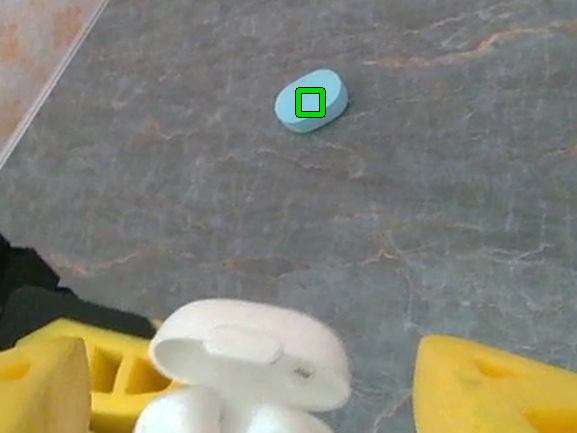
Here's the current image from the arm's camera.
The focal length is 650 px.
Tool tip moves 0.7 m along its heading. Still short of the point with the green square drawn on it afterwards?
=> no
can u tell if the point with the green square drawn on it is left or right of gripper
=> right
